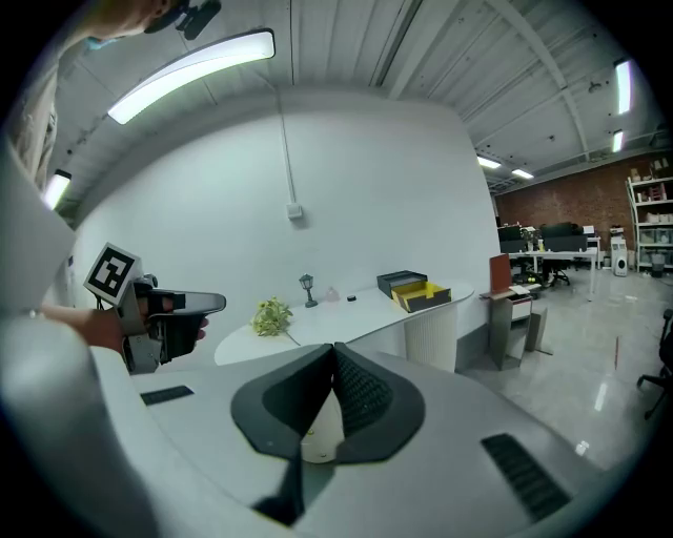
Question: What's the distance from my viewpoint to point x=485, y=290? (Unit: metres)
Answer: Approximately 1.247 metres

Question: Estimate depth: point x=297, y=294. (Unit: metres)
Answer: Approximately 0.970 metres

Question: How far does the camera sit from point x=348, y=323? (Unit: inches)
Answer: Approximately 23.0 inches

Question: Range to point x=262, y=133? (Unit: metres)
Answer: Approximately 0.899 metres

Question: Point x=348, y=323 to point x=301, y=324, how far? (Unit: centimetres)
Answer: Approximately 21.3 centimetres

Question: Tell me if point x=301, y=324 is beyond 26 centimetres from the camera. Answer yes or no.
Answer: Yes

